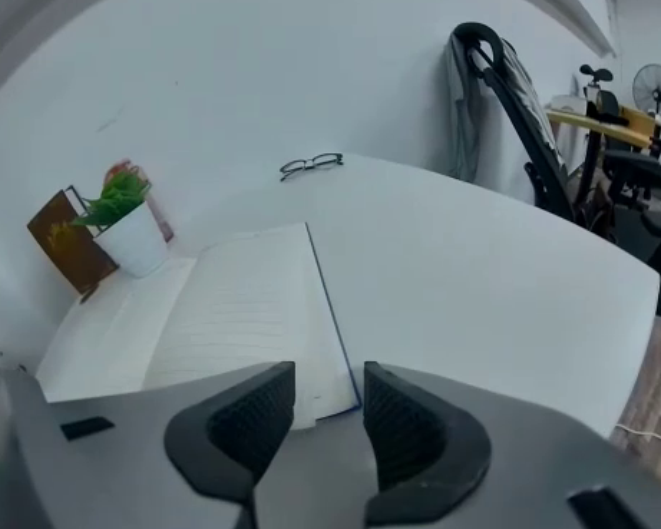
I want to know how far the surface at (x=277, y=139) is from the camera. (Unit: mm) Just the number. 435
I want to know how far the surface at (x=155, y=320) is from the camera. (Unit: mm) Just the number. 203
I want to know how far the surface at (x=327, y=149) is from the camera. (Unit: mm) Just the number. 490
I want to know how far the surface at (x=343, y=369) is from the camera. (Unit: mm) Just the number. 122
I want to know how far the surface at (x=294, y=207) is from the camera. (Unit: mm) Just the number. 315
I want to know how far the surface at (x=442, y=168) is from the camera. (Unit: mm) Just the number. 649
